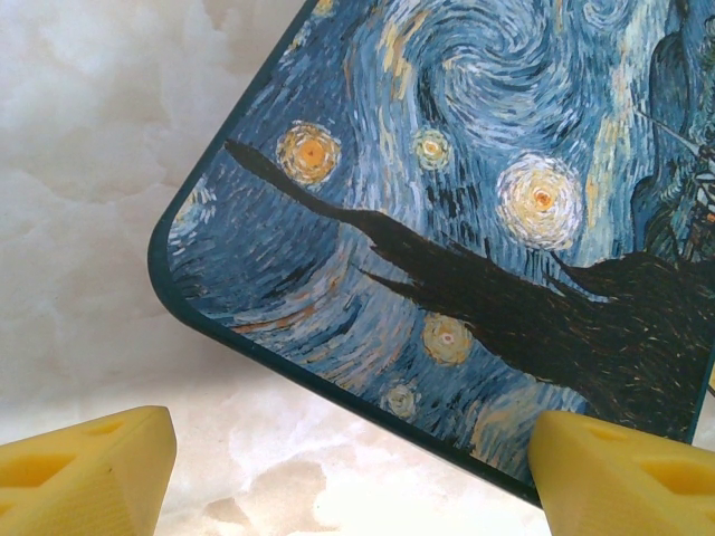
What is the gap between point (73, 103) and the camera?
0.489ft

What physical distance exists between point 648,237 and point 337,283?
3.06 inches

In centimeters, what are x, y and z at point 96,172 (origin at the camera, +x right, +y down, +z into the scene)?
(-8.6, -3.4, 14.8)

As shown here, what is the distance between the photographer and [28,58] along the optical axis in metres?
0.147

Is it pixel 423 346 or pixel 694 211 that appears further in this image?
pixel 694 211

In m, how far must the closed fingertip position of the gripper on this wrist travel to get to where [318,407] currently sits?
0.065

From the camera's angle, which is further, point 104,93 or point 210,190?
point 104,93

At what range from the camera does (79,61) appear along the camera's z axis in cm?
15.1

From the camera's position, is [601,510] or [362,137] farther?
[362,137]

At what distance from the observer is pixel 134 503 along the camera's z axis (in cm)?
7.9

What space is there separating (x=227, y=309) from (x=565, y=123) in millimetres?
88

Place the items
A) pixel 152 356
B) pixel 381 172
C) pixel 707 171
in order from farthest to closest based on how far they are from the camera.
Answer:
pixel 152 356
pixel 707 171
pixel 381 172

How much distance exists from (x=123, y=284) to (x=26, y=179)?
4.6cm

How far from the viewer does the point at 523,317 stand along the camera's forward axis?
94 millimetres

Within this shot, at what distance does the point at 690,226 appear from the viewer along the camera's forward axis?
4.29 inches

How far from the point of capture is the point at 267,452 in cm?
15.0

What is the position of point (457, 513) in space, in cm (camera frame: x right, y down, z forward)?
(4.0, 9.0, 16.3)

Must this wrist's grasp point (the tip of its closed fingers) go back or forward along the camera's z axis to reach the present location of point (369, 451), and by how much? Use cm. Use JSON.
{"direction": "forward", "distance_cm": 6.4}

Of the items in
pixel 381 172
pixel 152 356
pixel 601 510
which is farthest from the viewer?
pixel 152 356

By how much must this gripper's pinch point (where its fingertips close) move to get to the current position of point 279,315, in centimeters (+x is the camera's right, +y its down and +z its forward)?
(-1.4, -2.6, -1.2)

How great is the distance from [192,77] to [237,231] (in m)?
0.107

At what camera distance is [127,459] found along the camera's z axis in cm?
7.6

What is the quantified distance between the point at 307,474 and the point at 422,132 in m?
0.120

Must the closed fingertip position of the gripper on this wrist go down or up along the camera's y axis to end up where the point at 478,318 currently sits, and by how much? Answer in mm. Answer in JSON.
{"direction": "up", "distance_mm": 24}

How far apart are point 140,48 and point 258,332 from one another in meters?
0.133

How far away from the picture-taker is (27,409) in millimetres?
134

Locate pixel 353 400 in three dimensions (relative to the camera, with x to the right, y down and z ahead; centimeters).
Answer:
(0.1, 2.4, 8.4)
